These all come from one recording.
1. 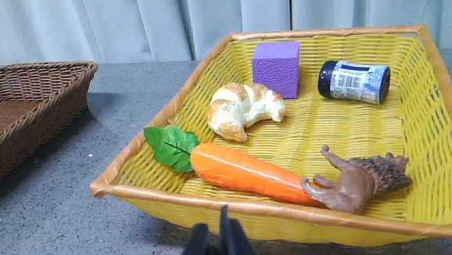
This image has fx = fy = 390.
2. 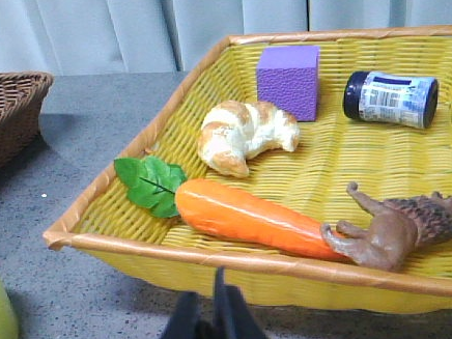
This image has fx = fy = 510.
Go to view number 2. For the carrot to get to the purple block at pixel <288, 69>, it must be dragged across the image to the right.
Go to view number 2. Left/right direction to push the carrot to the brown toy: right.
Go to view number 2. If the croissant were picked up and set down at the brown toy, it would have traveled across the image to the right.
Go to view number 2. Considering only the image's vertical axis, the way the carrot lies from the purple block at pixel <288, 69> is down.
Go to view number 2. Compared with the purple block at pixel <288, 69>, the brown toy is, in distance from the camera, closer.
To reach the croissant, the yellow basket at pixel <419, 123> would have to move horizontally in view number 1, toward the left.
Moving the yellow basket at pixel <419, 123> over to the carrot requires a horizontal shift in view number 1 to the left.
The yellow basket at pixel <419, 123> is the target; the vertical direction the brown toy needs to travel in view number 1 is up.
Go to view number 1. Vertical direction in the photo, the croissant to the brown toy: down.
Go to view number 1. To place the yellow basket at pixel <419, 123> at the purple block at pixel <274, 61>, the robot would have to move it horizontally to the left in the image.
